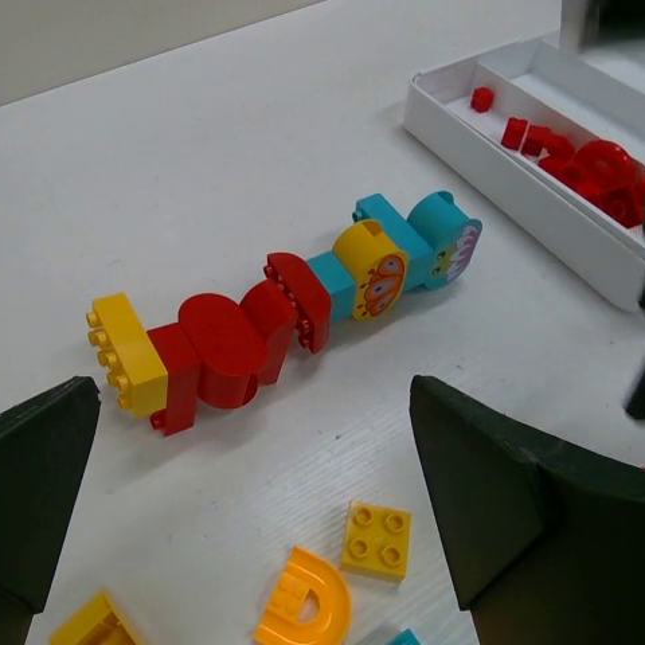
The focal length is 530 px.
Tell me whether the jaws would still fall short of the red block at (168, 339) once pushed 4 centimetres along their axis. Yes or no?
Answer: Yes.
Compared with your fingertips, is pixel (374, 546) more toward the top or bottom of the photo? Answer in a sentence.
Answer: Pixel (374, 546) is closer to the bottom edge than the fingertips.
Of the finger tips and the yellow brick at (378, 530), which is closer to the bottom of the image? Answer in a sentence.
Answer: The yellow brick at (378, 530) is nearer the bottom of the image than the finger tips.
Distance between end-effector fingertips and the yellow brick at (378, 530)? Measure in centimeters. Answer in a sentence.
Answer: The gap is 15.4 centimetres.
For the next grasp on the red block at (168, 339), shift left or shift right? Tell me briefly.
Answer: Left, as far as I can tell.
